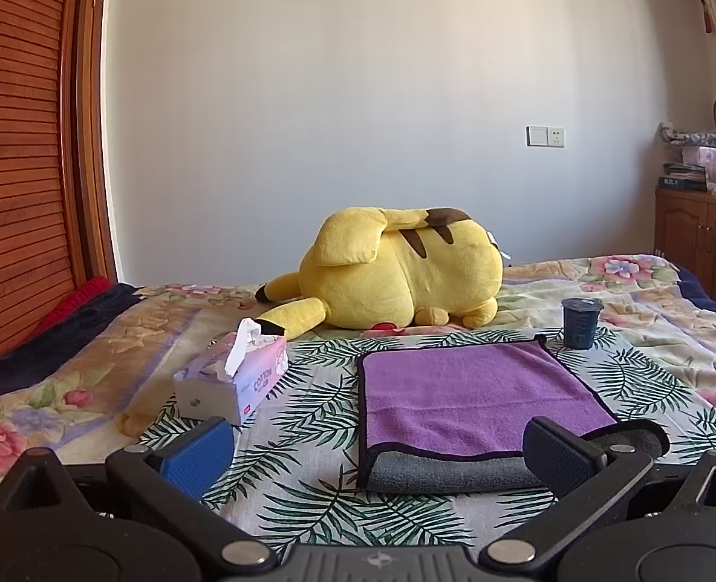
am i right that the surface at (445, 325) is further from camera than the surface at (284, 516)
yes
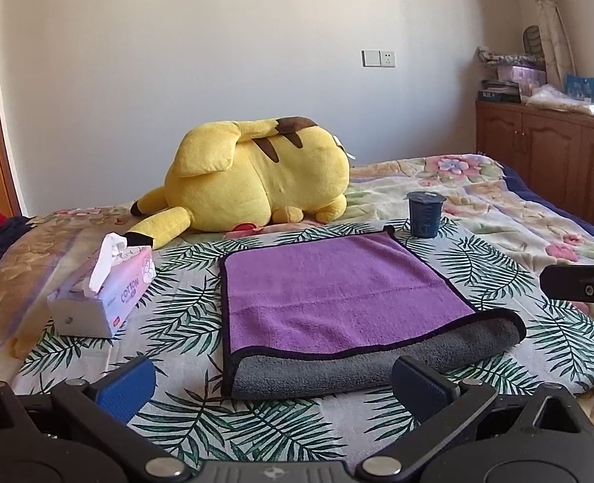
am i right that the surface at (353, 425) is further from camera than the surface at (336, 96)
no
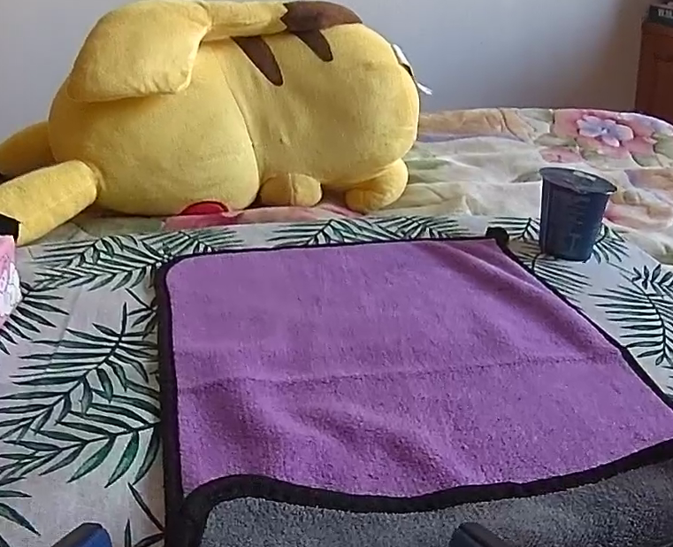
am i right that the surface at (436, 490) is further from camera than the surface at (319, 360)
no
